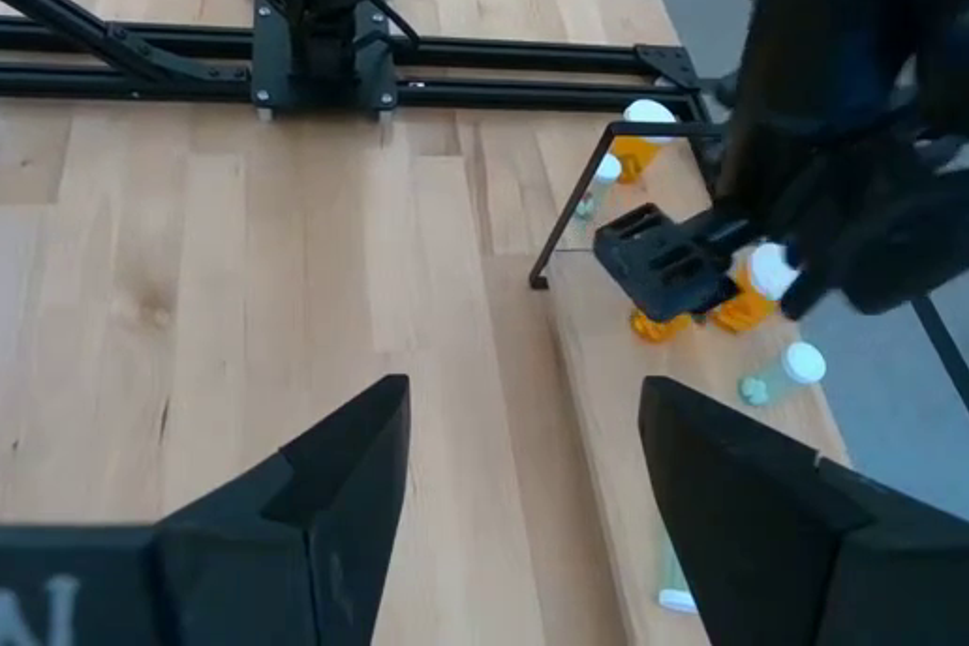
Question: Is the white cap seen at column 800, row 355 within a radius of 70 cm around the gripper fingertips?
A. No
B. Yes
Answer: B. Yes

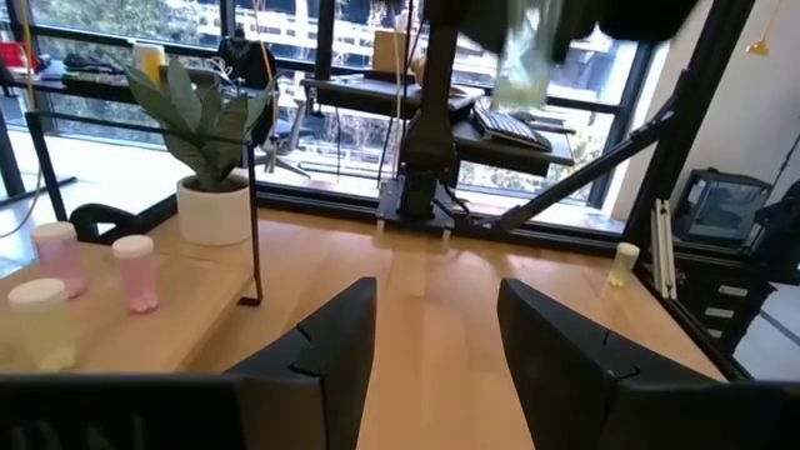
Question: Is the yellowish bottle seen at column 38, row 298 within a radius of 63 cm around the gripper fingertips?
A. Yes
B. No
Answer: A. Yes

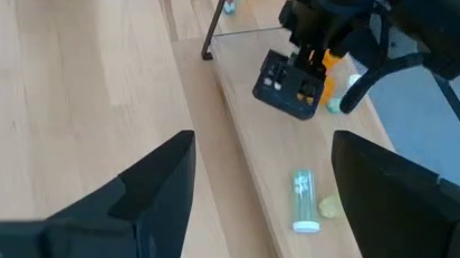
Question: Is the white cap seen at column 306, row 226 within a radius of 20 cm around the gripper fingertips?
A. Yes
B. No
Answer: B. No

